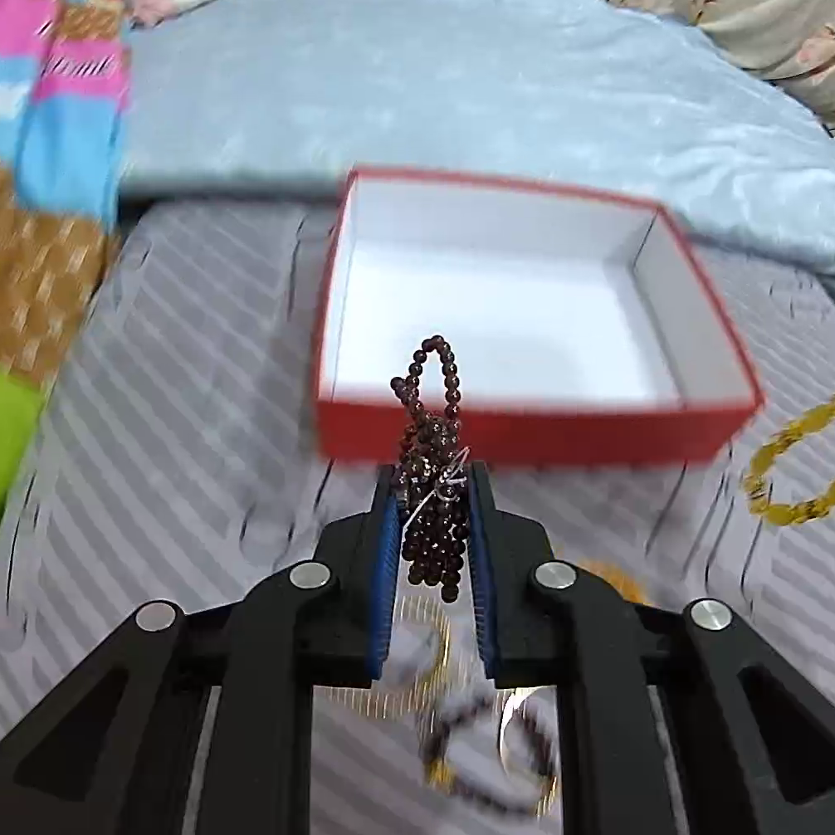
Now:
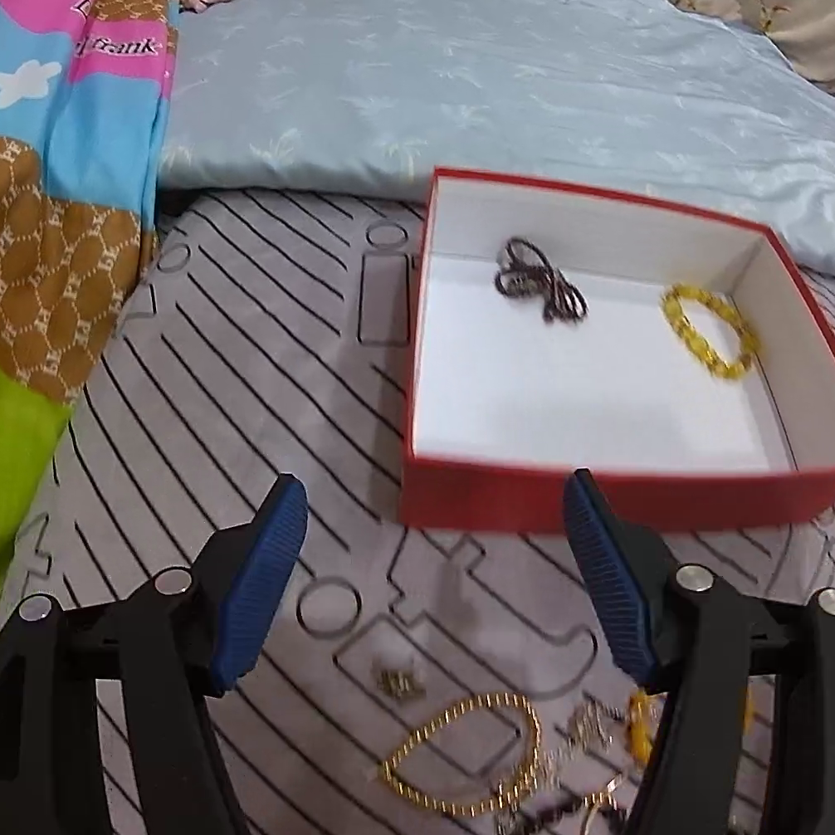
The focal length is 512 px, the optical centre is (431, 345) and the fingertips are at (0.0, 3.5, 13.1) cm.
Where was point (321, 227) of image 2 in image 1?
[260, 223]
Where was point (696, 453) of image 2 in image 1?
[591, 398]
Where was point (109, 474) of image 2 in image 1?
[81, 440]
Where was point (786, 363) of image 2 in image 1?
[677, 322]
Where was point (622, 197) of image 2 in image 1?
[522, 184]
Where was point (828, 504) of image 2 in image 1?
[718, 447]
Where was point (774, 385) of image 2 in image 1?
[669, 341]
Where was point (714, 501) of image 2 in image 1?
[603, 436]
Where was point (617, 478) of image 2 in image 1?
[513, 412]
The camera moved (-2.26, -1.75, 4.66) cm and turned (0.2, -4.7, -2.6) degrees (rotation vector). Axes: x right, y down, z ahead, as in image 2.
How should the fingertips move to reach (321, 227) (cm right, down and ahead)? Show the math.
In image 1: (260, 223)
Lens distortion: too large to triangulate
Depth: about 32.7 cm
Right of the camera: about -7.2 cm
Down from the camera: about -7.8 cm
From the fingertips = (right, down, depth) - fingertips = (-7.2, -7.8, 32.7) - (0.0, 3.5, 13.1) = (-7.2, -11.3, 19.6) cm
Between the fingers? no
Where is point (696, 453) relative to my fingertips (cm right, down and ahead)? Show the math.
In image 1: (591, 398)
Lens distortion: too large to triangulate
Depth: about 24.0 cm
Right of the camera: about 14.0 cm
Down from the camera: about 5.7 cm
From the fingertips = (right, down, depth) - fingertips = (14.0, 5.7, 24.0) - (0.0, 3.5, 13.1) = (14.0, 2.2, 10.9) cm
Between the fingers? no
